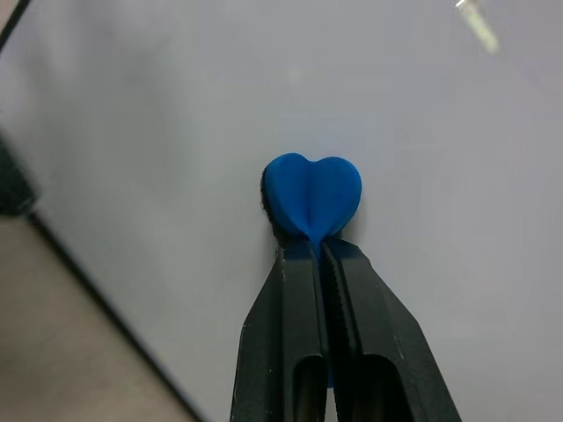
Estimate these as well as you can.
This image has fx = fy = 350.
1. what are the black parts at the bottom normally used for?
gripping and holding things
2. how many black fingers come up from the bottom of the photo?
two
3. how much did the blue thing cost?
can't tell from the photo
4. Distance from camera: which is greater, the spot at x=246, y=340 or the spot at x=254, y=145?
spot at x=254, y=145
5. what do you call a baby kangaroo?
a joey
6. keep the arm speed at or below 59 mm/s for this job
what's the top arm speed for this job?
59 mm/s
